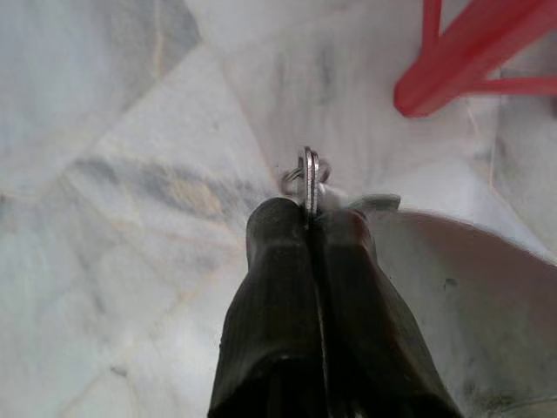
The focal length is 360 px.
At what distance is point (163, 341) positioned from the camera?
2.117ft

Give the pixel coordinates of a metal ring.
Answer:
[307,171]

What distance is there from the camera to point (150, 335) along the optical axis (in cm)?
64.6

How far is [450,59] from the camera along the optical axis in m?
0.436

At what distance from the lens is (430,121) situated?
2.050 feet

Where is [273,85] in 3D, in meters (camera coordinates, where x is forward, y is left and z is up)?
(0.635, 0.010, 0.220)

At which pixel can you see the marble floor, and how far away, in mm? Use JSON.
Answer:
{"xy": [104, 157], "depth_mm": 650}

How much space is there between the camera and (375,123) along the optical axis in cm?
62.8

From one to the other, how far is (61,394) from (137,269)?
10.82 inches

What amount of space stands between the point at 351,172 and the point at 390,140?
9.0 cm

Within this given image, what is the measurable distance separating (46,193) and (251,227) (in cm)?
70.7

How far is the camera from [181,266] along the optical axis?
0.643 m

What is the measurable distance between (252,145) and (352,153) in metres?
0.179

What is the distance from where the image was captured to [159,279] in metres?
0.645

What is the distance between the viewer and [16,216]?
65.8 cm

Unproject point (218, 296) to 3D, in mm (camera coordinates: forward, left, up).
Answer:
(640, 111, -160)
